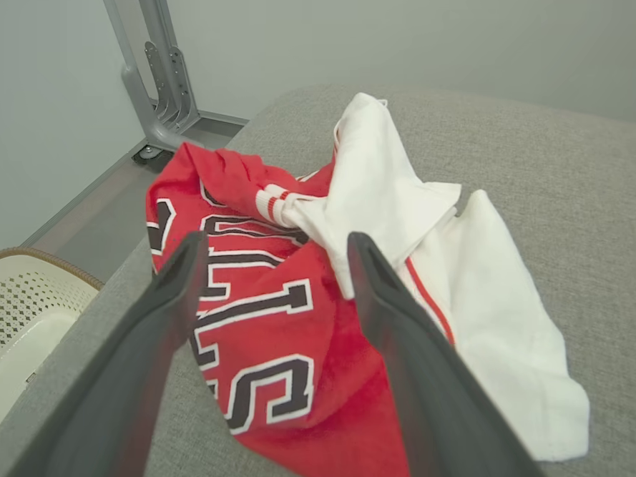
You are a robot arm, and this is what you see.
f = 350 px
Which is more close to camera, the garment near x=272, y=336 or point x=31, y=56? the garment near x=272, y=336
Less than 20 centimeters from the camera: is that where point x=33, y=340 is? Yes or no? No
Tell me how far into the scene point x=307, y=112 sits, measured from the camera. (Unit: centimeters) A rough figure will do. About 37 centimeters from the camera.
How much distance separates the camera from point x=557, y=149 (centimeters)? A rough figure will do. 30 centimeters from the camera.
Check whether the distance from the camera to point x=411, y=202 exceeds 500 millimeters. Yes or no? No
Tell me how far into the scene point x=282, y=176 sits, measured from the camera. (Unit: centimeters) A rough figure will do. Estimated at 19 centimeters.
